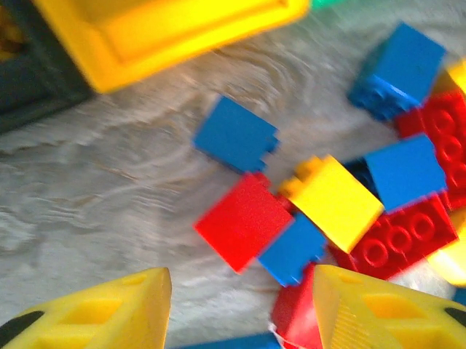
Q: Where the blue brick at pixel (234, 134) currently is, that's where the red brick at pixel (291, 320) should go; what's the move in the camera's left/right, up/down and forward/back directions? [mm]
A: left by 27; up by 92; forward by 21
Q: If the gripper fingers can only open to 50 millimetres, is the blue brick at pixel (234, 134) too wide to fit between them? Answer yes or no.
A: no
